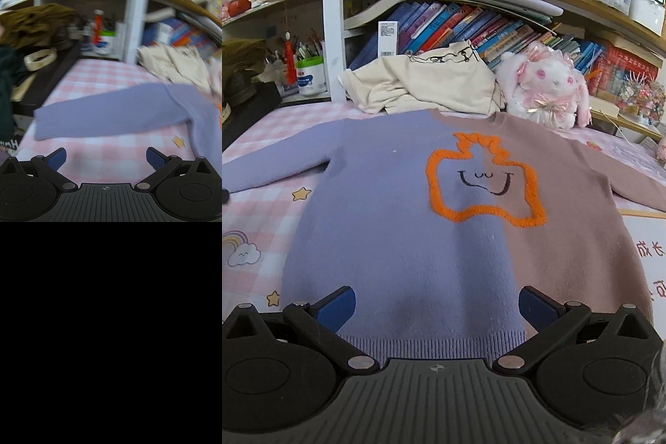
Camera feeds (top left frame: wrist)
Check if pixel (29, 97) is closer to camera than pixel (42, 164). (yes/no) no
the depth at pixel (200, 146)? Round it. Tell me briefly. The depth is 19 cm.
Which has more distance from the camera: pixel (82, 73) or pixel (201, 140)? Tell me briefly. Pixel (82, 73) is farther.
I want to know how far pixel (121, 39) is from the camera. Round it. Tell me briefly. Roughly 46 cm.
Given 90 cm, is pixel (181, 21) nearer the camera than that? (yes/no) yes
From pixel (29, 97), how far is pixel (82, 73)? Round it. Tell me briefly. Looks like 17 cm.
If you stretched a string from pixel (121, 39) straight to pixel (200, 146), how long would it be? Round it. Tell me briefly. About 46 cm apart.
